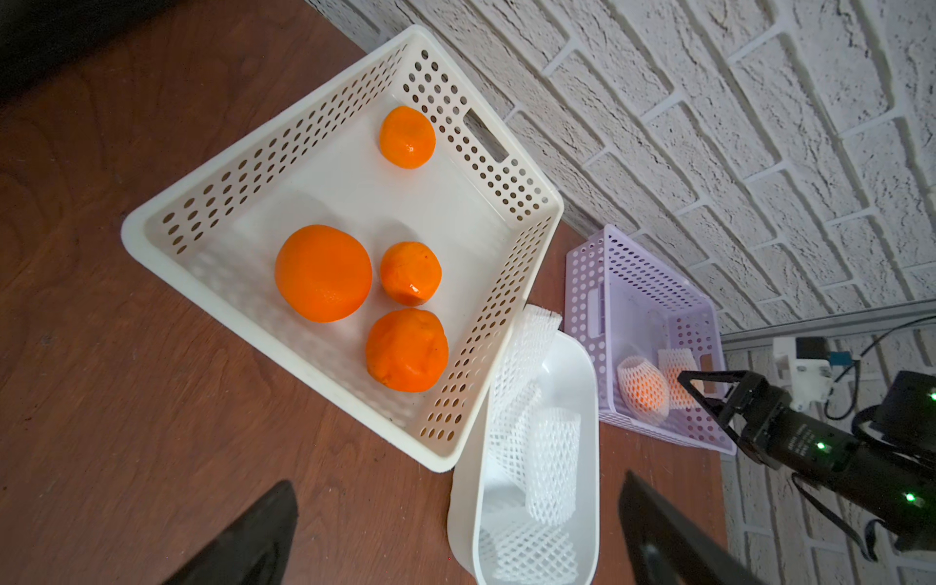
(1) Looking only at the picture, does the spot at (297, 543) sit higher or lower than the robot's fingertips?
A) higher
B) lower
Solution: B
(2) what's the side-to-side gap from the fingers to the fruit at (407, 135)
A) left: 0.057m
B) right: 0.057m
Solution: A
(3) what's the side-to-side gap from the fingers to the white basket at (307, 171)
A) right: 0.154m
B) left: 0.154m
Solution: B
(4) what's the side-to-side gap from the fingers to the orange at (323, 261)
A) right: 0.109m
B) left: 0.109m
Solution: B
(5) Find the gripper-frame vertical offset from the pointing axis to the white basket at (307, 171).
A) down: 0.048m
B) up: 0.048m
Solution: B
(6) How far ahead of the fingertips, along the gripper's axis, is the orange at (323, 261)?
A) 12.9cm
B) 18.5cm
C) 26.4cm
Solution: B
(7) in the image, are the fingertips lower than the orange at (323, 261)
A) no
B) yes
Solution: B
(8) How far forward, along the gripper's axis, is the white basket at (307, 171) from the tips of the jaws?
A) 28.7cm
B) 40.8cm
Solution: A
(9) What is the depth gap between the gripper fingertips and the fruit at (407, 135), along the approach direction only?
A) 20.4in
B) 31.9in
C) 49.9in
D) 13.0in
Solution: D
